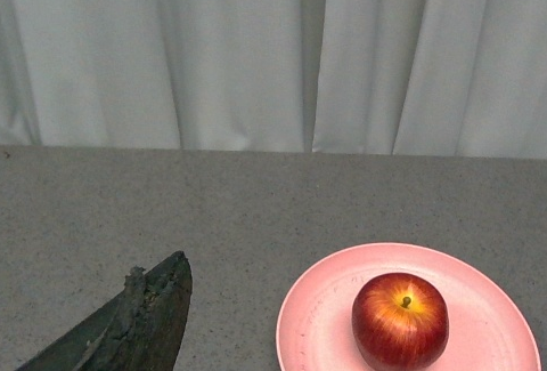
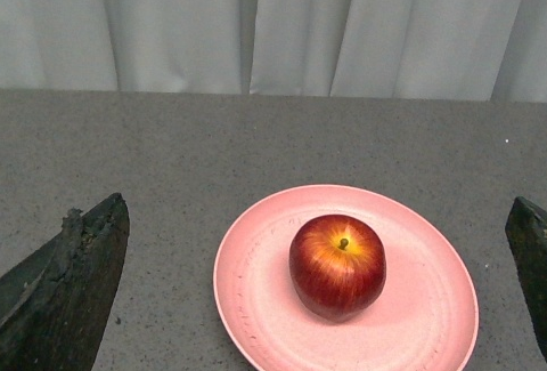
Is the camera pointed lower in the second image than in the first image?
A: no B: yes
B
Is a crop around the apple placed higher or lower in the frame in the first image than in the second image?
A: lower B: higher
A
